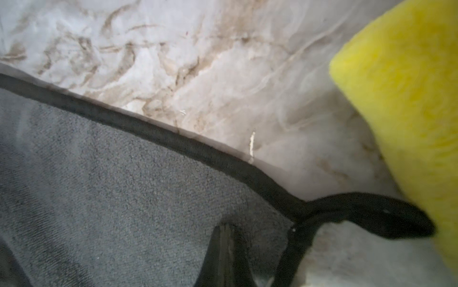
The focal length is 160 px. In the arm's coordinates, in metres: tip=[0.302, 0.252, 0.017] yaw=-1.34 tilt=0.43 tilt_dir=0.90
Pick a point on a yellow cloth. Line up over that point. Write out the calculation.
Yellow cloth: at (393, 69)
Going straight down, the gripper lands at: (227, 232)
Offset right in the picture ≈ 0.055 m
Offset up in the picture ≈ 0.075 m
Picture right, in the arm's axes = (cos(yaw), sin(yaw)) = (cos(-1.34), sin(-1.34)) = (0.229, -0.973)
Picture up, in the arm's axes = (-sin(yaw), cos(yaw)) = (0.973, 0.229)
Move = offset right × picture right + offset up × picture up = 0.055 × (0.229, -0.973) + 0.075 × (0.973, 0.229) = (0.086, -0.036) m
New position = tip + move = (0.302, 0.252) + (0.086, -0.036) = (0.388, 0.216) m
Length of the move = √(0.086² + (-0.036)²) = 0.093 m
Lined up already (within 0.02 m)? 0.093 ≥ 0.02, so no
